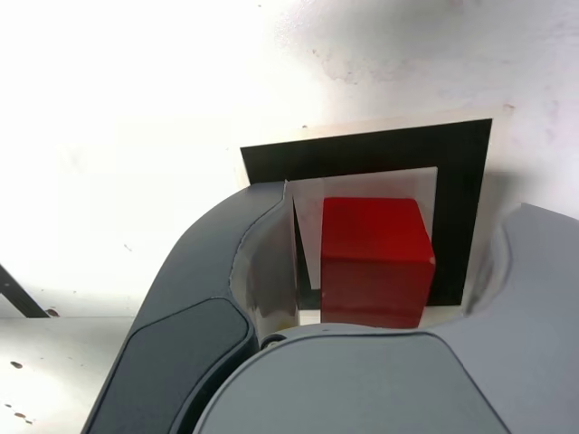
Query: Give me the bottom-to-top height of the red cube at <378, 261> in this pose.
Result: 1.7 inches
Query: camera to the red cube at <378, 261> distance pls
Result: 4.9 inches
